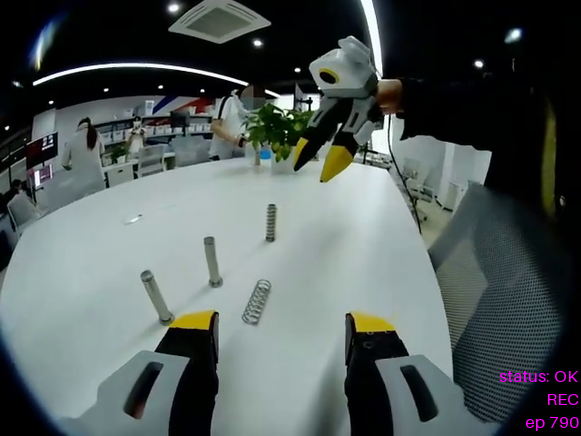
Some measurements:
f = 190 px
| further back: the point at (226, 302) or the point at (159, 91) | the point at (159, 91) |
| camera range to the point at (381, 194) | 65.3 cm |
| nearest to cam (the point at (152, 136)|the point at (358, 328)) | the point at (358, 328) |
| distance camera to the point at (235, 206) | 43.5 cm |
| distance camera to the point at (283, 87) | 466.4 cm |
